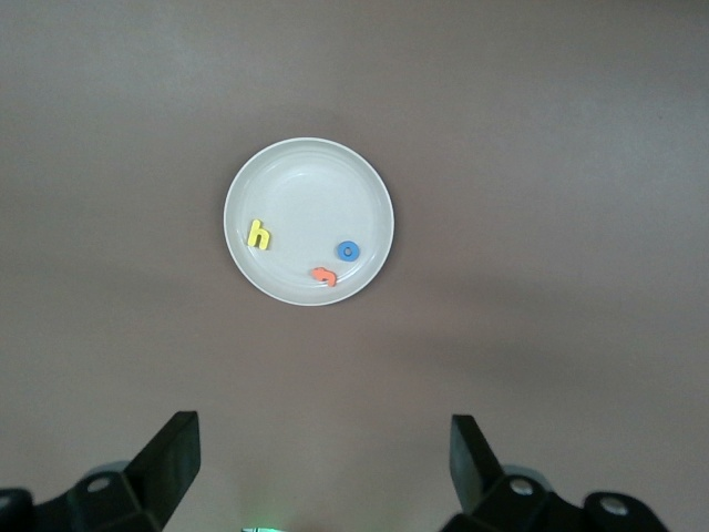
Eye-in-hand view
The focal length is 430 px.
depth of the plate near (308,213)
Report lengths in millimeters. 518 mm
How far does the plate near (308,213) sit to either side of the jaws in millimeters? Left 44 mm
From the gripper's perspective, how far above or below its aim is the plate near (308,213) in millimeters? Up 84 mm
